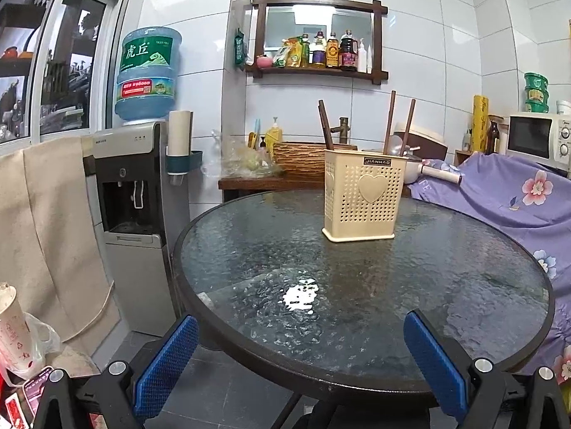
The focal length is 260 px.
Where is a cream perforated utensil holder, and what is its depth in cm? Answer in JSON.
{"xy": [364, 183], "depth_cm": 41.1}
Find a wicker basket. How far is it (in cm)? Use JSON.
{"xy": [303, 158], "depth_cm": 99.1}
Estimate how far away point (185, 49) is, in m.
0.806
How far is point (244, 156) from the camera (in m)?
1.033
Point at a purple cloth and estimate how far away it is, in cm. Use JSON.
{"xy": [516, 185], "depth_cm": 79.3}
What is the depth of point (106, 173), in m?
0.745
